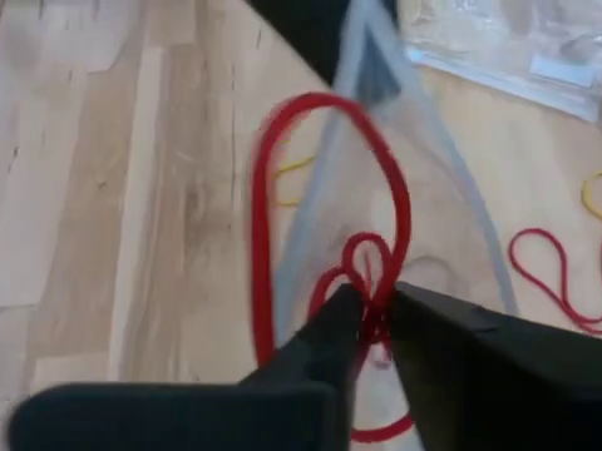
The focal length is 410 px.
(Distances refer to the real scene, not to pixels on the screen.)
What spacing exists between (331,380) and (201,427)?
2.9cm

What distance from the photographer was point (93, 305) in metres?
0.268

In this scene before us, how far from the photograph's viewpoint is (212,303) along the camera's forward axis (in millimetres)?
260

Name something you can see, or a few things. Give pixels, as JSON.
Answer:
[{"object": "red rubber band", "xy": [331, 176]}]

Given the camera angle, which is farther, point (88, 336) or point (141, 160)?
point (141, 160)

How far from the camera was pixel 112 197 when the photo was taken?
29.9cm

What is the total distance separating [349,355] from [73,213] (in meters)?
0.283

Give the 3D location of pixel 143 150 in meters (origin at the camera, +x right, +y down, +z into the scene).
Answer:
(-0.117, -0.056, 0.312)

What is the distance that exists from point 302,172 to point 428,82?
126 millimetres

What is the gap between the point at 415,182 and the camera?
279 mm

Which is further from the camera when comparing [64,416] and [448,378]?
[448,378]

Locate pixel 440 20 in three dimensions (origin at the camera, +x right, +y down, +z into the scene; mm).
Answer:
(119, -175, 336)

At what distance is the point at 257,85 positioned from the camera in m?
0.327

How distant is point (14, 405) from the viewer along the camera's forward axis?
248 millimetres

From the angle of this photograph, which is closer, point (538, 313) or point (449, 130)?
point (538, 313)

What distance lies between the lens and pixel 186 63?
0.344 meters

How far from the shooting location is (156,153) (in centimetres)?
31.0

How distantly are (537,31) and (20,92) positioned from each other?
0.428 meters
